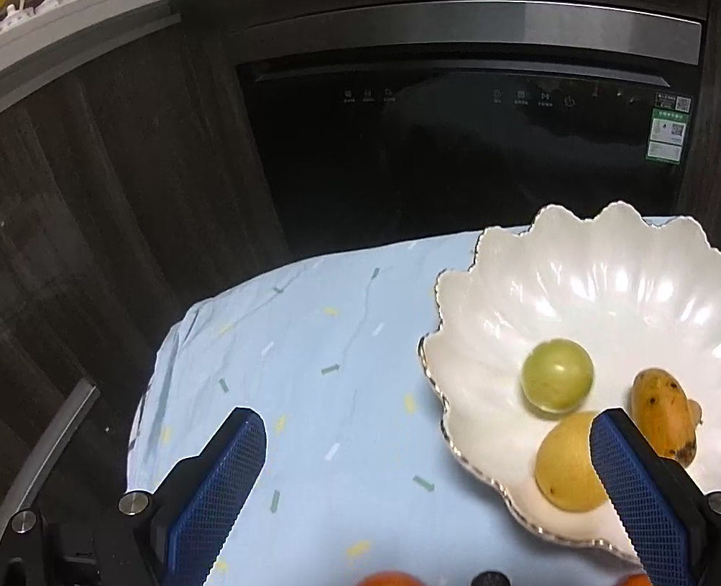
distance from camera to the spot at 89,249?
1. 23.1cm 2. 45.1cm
2
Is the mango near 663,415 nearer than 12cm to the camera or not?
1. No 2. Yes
1
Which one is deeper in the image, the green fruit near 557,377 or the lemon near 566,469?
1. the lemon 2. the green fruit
2
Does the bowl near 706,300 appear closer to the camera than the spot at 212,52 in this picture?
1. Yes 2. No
1
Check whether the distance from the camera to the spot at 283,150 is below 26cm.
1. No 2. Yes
1
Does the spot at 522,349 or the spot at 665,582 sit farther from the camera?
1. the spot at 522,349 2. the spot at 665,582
1
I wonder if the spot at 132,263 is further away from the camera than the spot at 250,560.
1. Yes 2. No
1
